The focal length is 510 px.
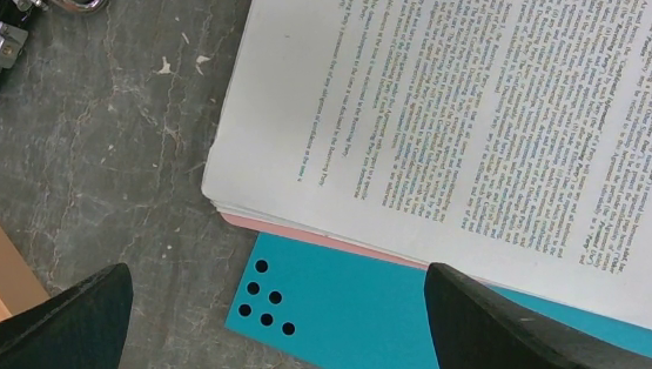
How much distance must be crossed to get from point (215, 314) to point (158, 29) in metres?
0.191

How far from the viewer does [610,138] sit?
30.1 cm

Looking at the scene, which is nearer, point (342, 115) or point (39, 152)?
point (342, 115)

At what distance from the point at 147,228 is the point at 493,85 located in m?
0.235

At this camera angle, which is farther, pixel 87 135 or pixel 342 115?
pixel 87 135

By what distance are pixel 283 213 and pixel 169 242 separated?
0.086m

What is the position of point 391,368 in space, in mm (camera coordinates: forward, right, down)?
(310, 40, 113)

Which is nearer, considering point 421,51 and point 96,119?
point 421,51

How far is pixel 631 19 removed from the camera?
29.9 centimetres

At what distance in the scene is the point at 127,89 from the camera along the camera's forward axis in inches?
12.90

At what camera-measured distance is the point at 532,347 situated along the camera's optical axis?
0.287ft

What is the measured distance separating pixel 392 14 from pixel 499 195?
122 millimetres

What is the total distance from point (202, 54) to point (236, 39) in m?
0.024

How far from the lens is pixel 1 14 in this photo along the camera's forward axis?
0.291 m

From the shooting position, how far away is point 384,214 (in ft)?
1.007

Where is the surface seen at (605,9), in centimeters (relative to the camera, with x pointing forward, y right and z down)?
(29.9, 15.4, -9.6)

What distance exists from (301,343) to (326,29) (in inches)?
7.53

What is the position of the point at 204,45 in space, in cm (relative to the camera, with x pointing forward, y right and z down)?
(32.2, -7.8, -8.8)

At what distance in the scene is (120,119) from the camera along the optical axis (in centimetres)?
32.9

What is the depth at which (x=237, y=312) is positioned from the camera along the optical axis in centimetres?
31.4

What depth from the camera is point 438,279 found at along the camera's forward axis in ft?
0.452
